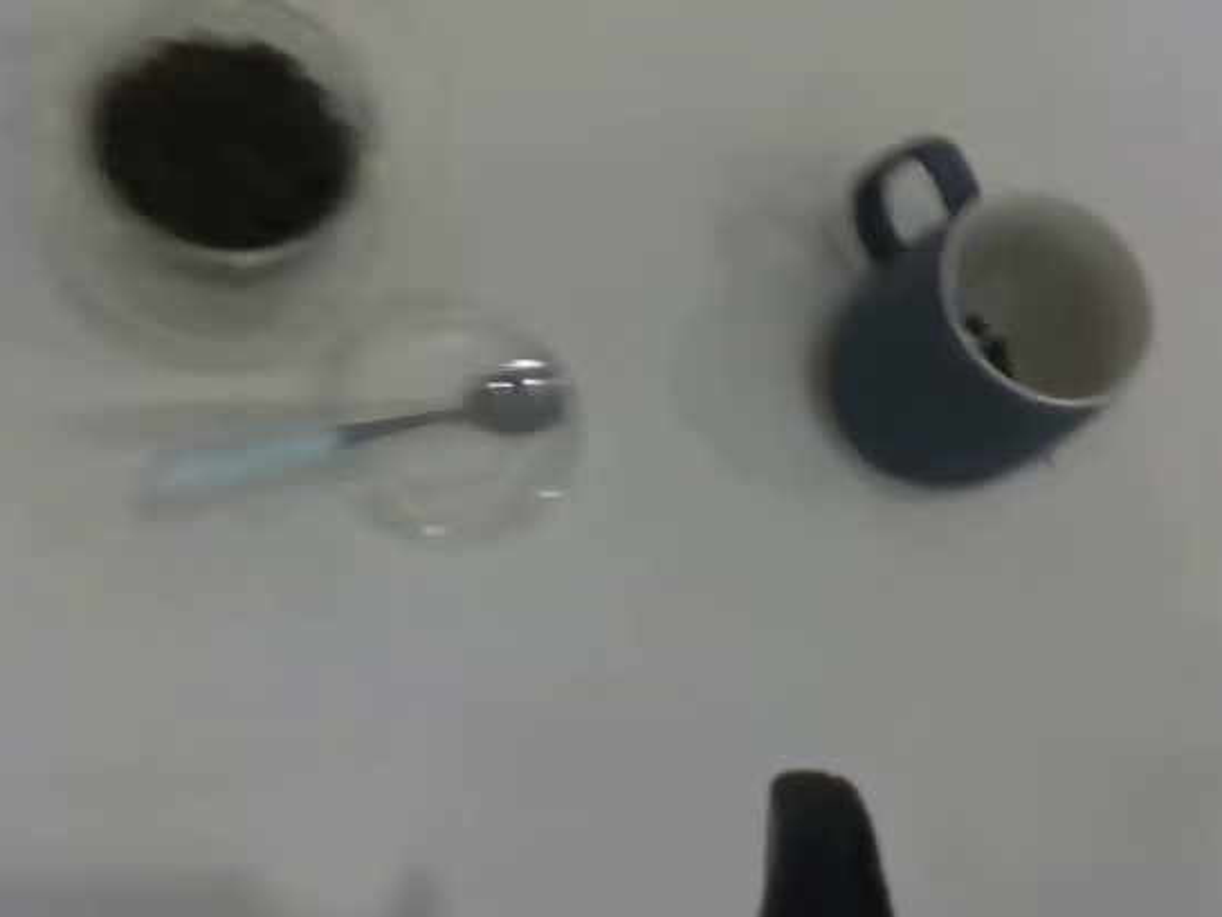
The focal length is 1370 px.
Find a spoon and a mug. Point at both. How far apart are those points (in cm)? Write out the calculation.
Spoon: at (520, 398), depth ≈ 48.6 cm
Mug: at (993, 331), depth ≈ 50.9 cm
Difference in the image plane ≈ 17.5 cm
Depth difference = 50.9 - 48.6 = 2.3 cm
Total distance = √(difference in the image plane² + depth difference²) = √(17.5² + 2.3²) = 17.7 cm
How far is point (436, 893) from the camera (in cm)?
43.5
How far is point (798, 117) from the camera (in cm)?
55.7
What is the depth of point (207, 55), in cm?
41.7
